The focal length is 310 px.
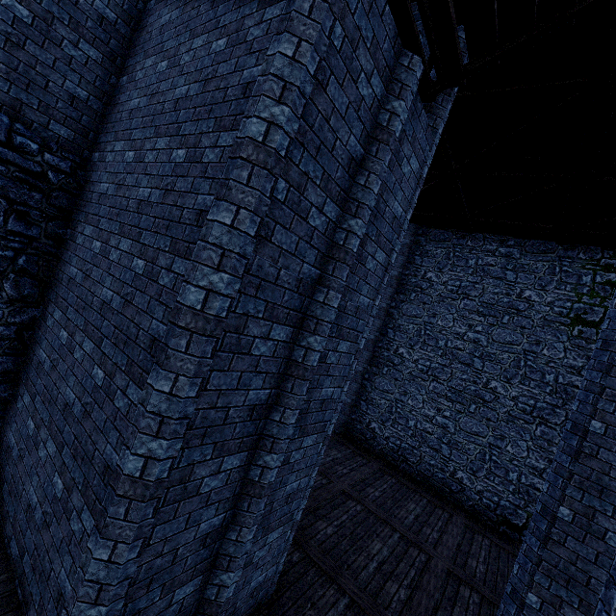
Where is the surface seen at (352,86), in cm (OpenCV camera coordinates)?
(46, -228, 316)

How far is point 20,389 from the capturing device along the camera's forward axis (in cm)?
540

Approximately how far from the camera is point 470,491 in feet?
35.5

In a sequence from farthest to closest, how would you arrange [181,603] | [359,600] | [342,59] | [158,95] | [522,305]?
[522,305] → [359,600] → [158,95] → [181,603] → [342,59]

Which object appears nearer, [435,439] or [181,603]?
[181,603]

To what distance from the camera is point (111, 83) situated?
582 cm

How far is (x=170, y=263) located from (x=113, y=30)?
17.7 ft

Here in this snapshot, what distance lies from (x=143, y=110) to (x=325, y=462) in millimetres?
10573

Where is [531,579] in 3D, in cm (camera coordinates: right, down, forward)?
(369, 449, 508)

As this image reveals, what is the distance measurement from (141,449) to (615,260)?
13.8m

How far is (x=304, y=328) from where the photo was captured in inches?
143

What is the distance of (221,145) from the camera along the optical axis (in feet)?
11.3

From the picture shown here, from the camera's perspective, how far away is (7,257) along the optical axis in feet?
16.8

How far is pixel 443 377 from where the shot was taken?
39.4ft

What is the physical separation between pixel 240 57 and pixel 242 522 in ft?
18.0

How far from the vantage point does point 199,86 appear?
13.2 feet

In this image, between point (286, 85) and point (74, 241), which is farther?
point (74, 241)

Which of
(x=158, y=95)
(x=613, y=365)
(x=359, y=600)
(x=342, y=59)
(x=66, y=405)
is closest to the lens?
(x=342, y=59)

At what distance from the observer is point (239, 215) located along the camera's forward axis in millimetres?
2594

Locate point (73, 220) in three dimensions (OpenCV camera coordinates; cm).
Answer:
(-430, -160, 565)

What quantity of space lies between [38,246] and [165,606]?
5768mm

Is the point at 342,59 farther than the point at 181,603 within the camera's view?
No

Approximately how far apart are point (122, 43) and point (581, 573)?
11949 millimetres
